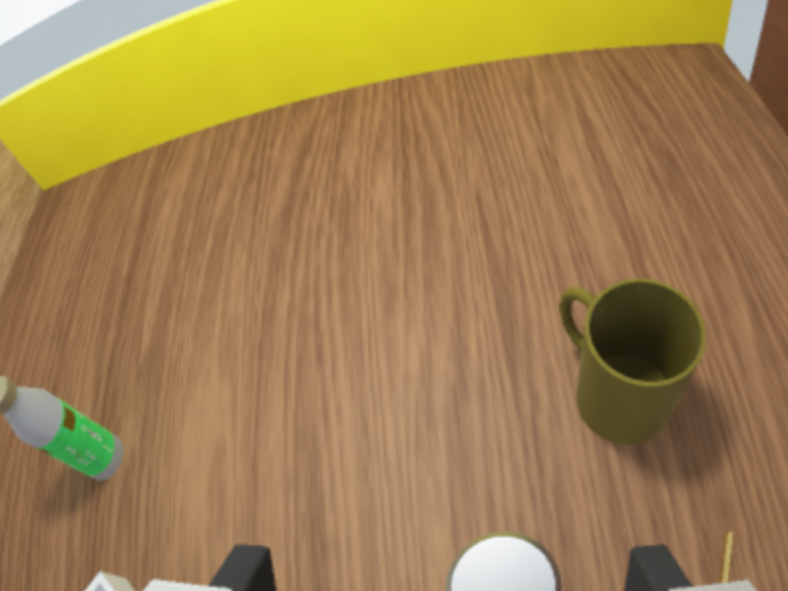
Question: please estimate depth for the can at <504, 588>
[A] 18.7 centimeters [B] 11.5 centimeters [C] 30.6 centimeters
Answer: C

Question: Operator question: how far should I jog the arm left/right and up/down to center on the can at <504, 588>?
[A] 3.0 centimeters to the left and 11.9 centimeters up [B] 3.0 centimeters to the left and 11.9 centimeters down [C] 3.0 centimeters to the right and 11.9 centimeters up [D] 3.0 centimeters to the right and 11.9 centimeters down
Answer: D

Question: Is the point at <681, 333> within a radius of 20 centimeters around the gripper fingertips?
[A] Yes [B] No
Answer: B

Question: Distance the end effector must still advance to draw level with the mug at <635, 347>?
[A] 66.7 centimeters [B] 19.9 centimeters [C] 36.4 centimeters [D] 10.8 centimeters
Answer: C

